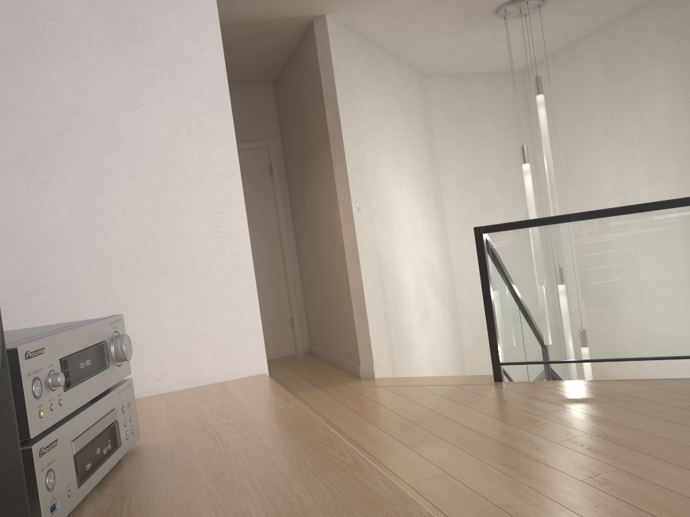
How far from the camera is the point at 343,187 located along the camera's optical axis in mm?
4422

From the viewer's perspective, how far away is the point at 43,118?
1065 millimetres

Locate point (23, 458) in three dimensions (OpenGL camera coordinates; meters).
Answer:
(-0.28, -0.17, -0.51)

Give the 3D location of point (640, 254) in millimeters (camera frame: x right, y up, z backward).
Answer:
(1690, 25, -3417)

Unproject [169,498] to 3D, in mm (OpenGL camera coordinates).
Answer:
(-173, -236, -587)

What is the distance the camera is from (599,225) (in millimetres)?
3503

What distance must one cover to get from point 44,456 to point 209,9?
0.91m

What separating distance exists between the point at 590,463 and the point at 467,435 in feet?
2.12

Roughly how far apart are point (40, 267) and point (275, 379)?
156 inches

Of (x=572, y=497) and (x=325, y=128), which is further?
(x=325, y=128)

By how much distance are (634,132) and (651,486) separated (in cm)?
413

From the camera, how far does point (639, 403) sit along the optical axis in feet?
9.87

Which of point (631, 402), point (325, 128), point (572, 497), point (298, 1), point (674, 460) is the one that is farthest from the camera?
point (325, 128)

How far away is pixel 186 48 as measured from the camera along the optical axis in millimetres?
1146

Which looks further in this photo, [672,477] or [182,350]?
[672,477]

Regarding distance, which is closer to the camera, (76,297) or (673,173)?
(76,297)

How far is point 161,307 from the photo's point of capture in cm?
112

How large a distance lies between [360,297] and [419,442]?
168cm

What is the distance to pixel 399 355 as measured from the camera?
4.86 m

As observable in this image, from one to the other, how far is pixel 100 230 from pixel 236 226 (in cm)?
25

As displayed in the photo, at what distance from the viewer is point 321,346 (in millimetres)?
5472

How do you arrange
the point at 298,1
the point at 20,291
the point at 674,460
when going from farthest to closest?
1. the point at 298,1
2. the point at 674,460
3. the point at 20,291

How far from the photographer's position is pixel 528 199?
15.4 ft
